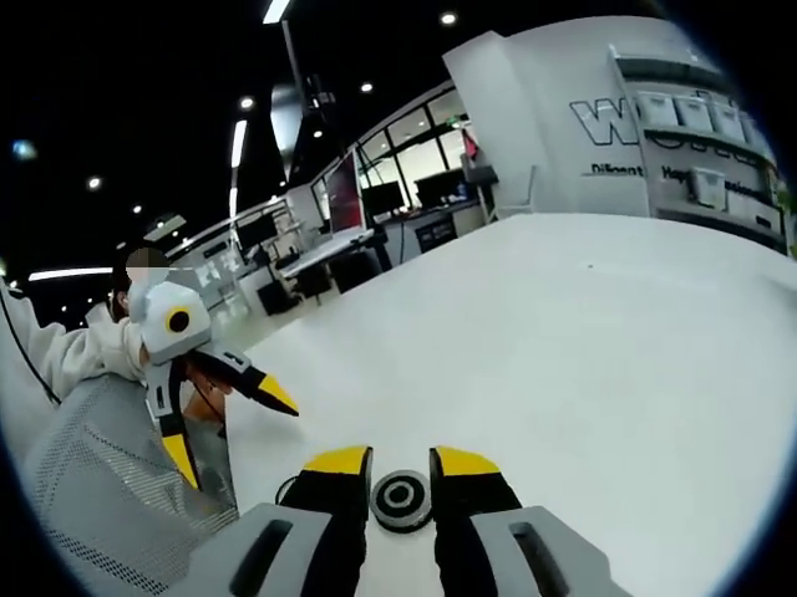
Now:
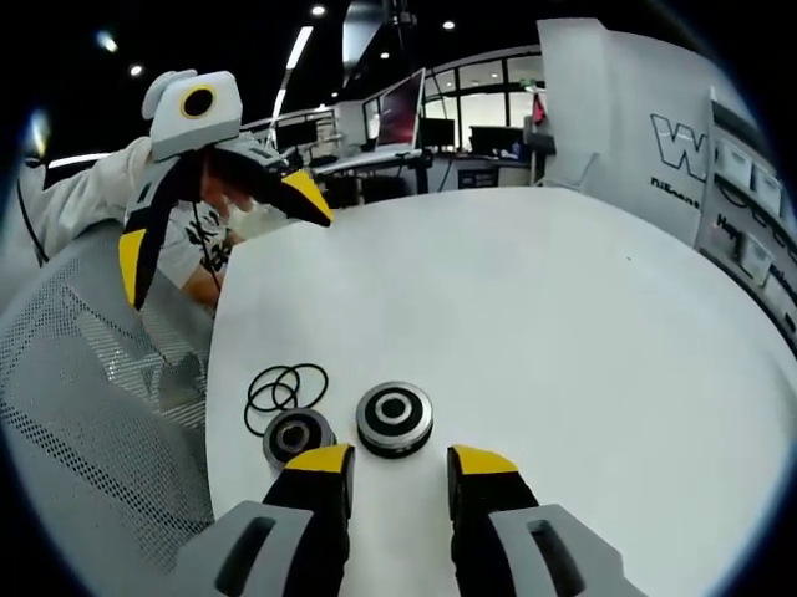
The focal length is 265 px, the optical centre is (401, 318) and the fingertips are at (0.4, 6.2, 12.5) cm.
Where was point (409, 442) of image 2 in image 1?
[415, 521]
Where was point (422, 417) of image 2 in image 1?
[424, 498]
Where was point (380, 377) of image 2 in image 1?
[386, 463]
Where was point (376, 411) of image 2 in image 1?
[385, 499]
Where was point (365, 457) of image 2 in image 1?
[379, 530]
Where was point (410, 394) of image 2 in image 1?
[412, 480]
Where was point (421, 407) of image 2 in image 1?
[422, 490]
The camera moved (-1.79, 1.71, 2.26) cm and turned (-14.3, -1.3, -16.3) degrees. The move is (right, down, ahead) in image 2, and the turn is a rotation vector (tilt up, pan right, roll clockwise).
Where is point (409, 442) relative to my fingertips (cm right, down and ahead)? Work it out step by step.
Match in image 1: (415, 521)
Lens distortion: too large to triangulate
Estimated depth ~ 12.2 cm
Right of the camera ~ 0.4 cm
Down from the camera ~ 6.2 cm
Offset = (right, down, depth) - fingertips = (0.4, 6.2, 12.2) - (0.4, 6.2, 12.5) = (0.0, 0.0, -0.3) cm
Would the fingertips close on that exact spot? yes
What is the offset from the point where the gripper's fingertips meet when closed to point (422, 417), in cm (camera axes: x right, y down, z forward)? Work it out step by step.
Match in image 1: (424, 498)
Lens distortion: too large to triangulate
Estimated depth ~ 13.1 cm
Right of the camera ~ 1.1 cm
Down from the camera ~ 5.2 cm
Offset = (right, down, depth) - fingertips = (1.1, 5.2, 13.1) - (0.4, 6.2, 12.5) = (0.7, -1.0, 0.6) cm
Would the fingertips close on that exact spot? maybe
